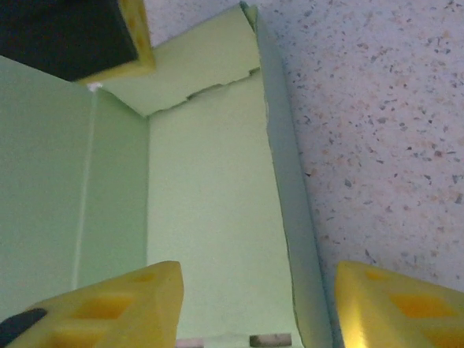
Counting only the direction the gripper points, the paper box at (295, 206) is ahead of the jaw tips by 3.9 cm.
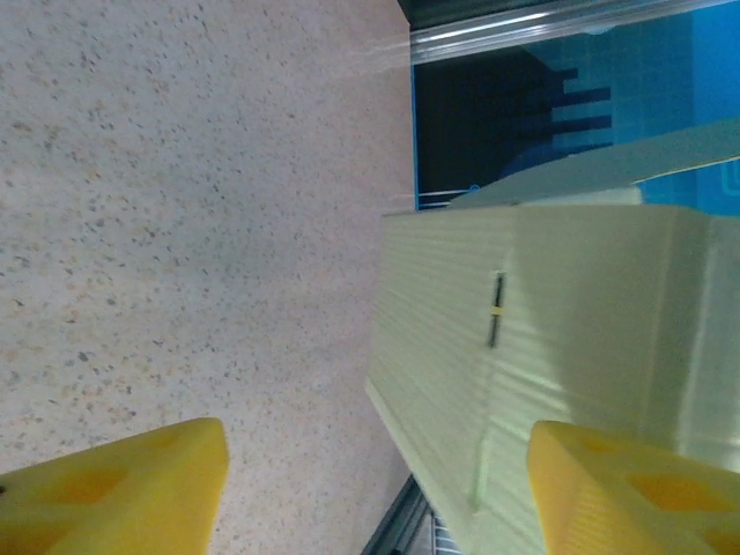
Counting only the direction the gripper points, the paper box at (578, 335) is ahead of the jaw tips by 1.3 cm.
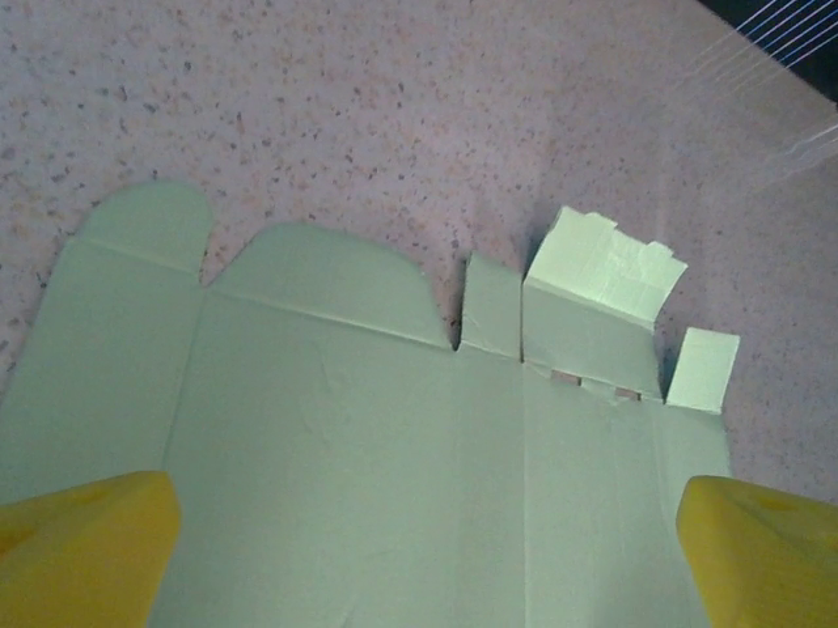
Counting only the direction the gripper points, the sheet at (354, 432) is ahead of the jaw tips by 7.6 cm.
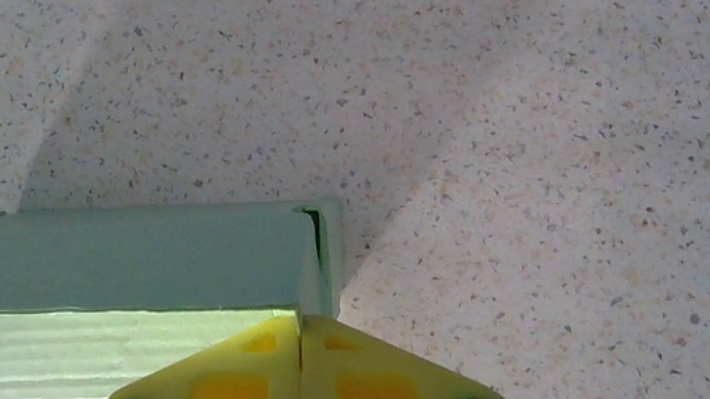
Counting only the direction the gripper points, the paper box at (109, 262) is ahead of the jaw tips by 3.3 cm.
